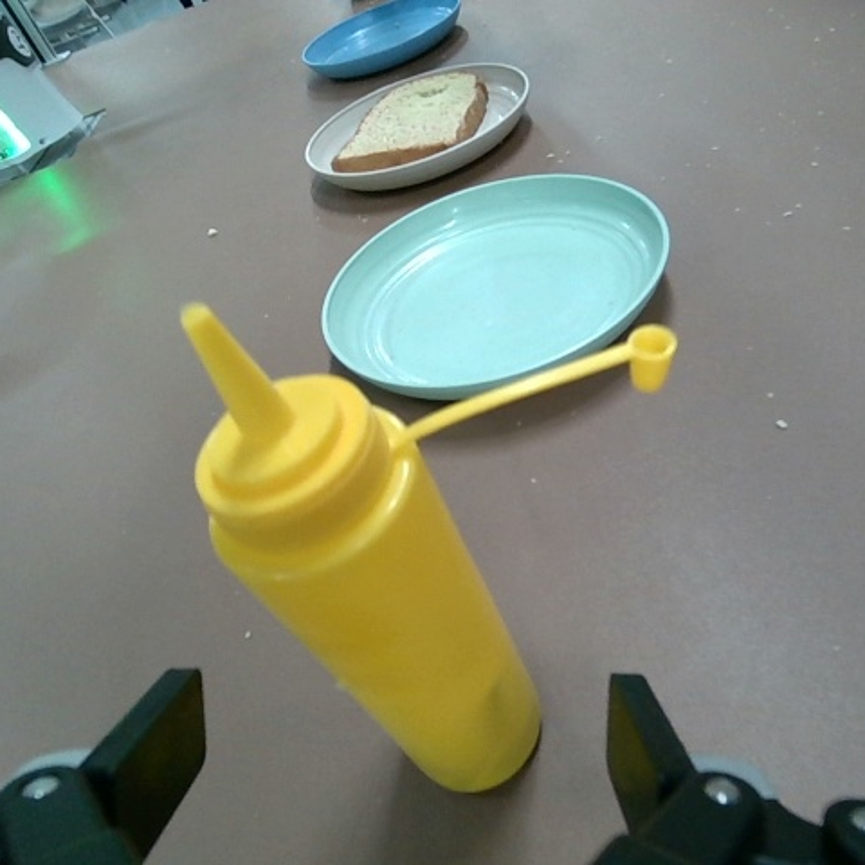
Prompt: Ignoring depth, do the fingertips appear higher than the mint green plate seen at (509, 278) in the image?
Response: No.

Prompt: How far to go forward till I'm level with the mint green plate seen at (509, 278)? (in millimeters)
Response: 268 mm in the pointing direction.

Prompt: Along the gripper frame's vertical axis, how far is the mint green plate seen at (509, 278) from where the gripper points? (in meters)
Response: Shift 0.123 m up.

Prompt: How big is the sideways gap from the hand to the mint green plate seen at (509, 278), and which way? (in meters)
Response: From here, 0.043 m right.

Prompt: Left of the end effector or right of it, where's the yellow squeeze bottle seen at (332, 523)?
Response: Left, that's it.

